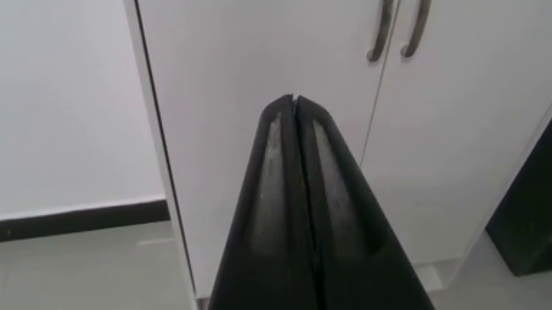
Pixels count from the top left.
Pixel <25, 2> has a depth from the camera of sixty-three centimetres.
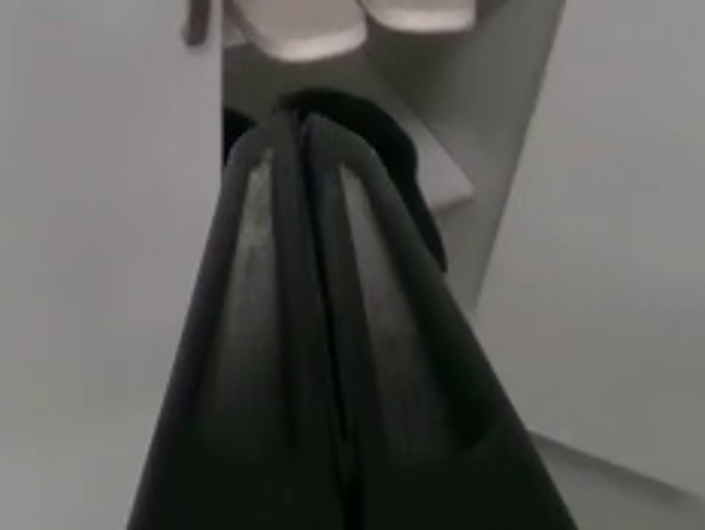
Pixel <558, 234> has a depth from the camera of seventy-one centimetres.
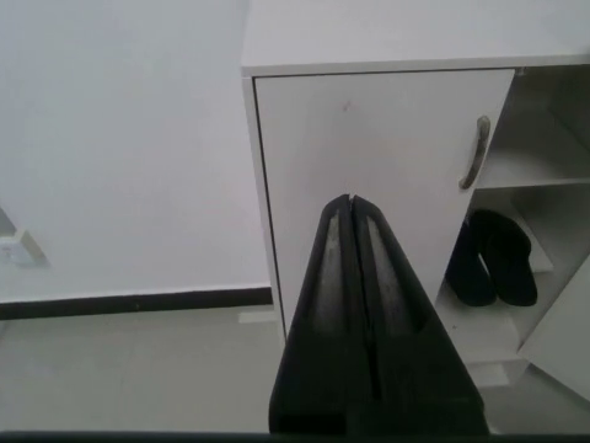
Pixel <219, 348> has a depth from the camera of ninety-six centimetres.
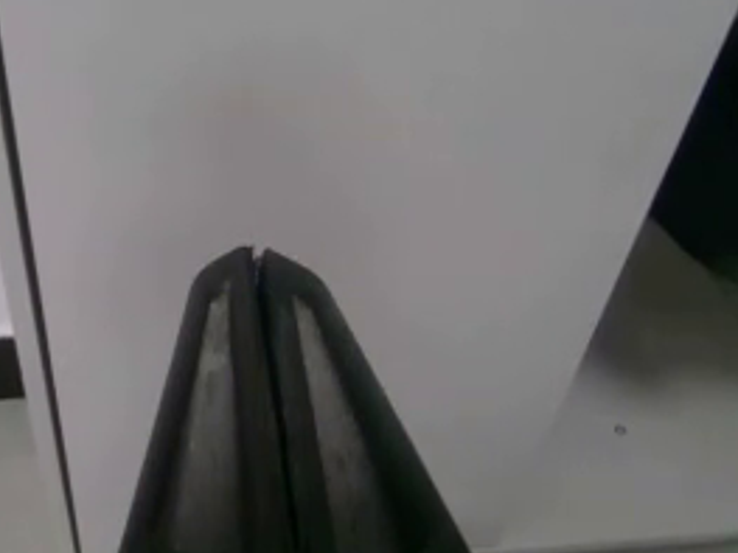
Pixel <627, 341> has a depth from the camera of sixty-eight centimetres.
